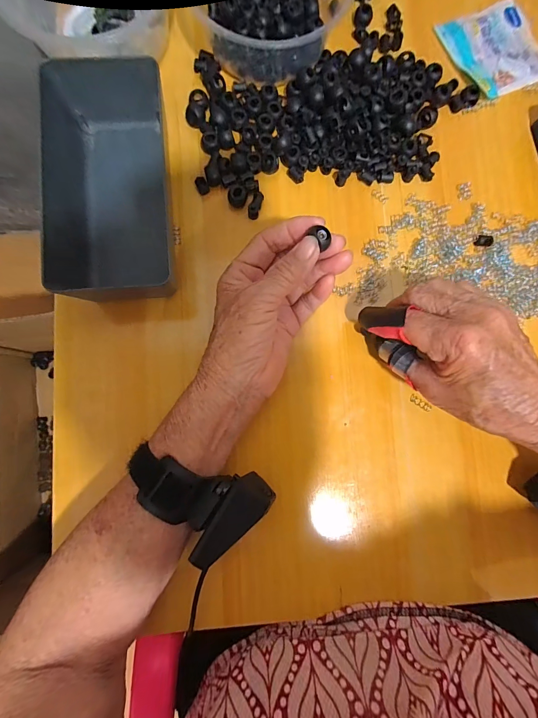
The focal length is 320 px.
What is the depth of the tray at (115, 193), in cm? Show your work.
Edges: (104, 58), (109, 299)
Physical span ≈ 19.8 cm
Span in the image = √((109 − 104)² + (299 − 58)²) = 241 px
Depth = focal length × physical span / span in the image = 320 × 19.8 / 241 = 26.3 cm
